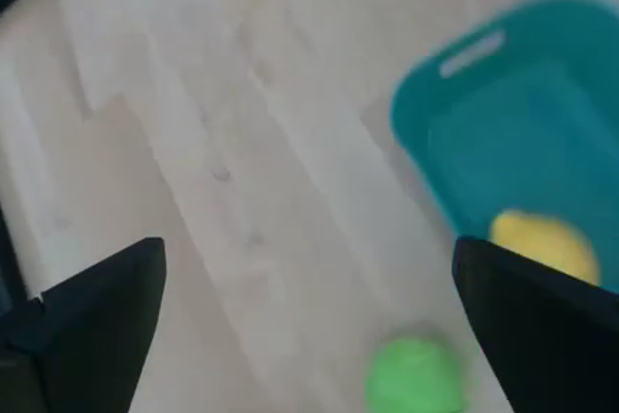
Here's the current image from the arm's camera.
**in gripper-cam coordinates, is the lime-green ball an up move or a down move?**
Down, as the camera sees it.

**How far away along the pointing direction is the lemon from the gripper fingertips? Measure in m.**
Still 0.083m.

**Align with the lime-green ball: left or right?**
Right!

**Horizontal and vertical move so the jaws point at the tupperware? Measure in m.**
Move 0.142m right and 0.005m up.

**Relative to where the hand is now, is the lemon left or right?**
For the lemon, it's right.

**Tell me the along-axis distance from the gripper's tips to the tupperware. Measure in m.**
0.136m more.

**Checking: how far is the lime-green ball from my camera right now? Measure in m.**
I'd say 0.218m.

